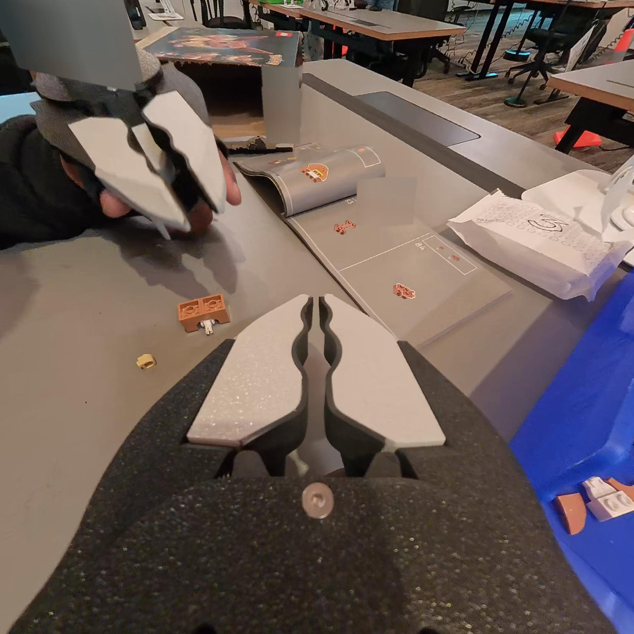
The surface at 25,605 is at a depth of 11.7 cm.
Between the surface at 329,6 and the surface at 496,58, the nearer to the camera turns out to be the surface at 329,6.
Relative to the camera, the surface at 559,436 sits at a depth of 10.0 cm.
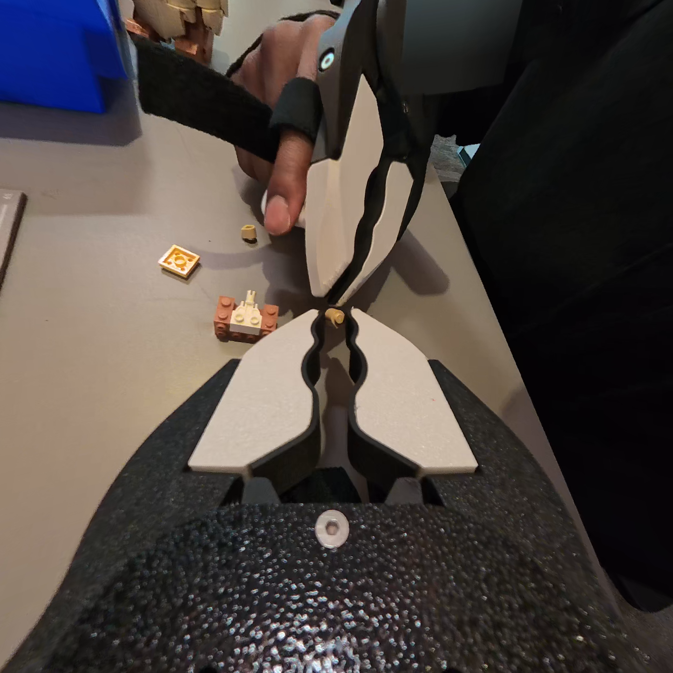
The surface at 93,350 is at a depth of 13.8 cm.
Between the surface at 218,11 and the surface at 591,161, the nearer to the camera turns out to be the surface at 591,161.
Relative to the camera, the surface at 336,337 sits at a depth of 18.5 cm.
